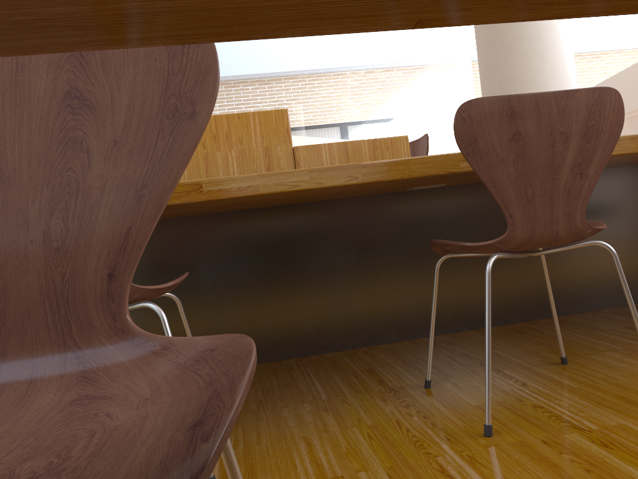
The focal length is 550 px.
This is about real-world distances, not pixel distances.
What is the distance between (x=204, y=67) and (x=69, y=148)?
140mm

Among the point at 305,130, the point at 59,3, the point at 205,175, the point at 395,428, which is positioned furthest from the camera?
the point at 305,130

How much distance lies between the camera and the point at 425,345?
1.96m

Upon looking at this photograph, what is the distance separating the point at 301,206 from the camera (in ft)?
6.59

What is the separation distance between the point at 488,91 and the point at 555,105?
61.6 inches

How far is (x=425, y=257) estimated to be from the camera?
2085mm

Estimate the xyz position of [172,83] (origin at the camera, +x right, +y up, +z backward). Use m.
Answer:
(-0.13, 0.14, -0.50)

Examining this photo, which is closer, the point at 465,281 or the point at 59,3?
the point at 59,3

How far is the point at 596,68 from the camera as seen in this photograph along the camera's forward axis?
4814 millimetres

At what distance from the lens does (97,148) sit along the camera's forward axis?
49 centimetres

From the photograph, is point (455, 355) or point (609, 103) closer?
point (609, 103)

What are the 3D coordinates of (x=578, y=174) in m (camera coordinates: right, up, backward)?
(0.56, 0.14, -1.19)

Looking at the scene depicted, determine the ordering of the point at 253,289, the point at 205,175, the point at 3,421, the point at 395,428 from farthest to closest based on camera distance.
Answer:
the point at 205,175 > the point at 253,289 > the point at 395,428 > the point at 3,421

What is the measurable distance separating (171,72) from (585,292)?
2096 millimetres

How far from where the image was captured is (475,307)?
212 cm

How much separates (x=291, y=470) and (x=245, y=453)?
0.15 metres

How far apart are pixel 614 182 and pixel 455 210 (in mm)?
681

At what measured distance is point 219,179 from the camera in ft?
4.09

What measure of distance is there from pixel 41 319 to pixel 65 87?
0.68 ft

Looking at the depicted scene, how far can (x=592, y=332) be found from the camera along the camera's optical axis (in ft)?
6.12

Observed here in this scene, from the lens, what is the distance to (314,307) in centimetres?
202

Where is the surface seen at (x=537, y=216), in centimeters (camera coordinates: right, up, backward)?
(47, 5, -118)
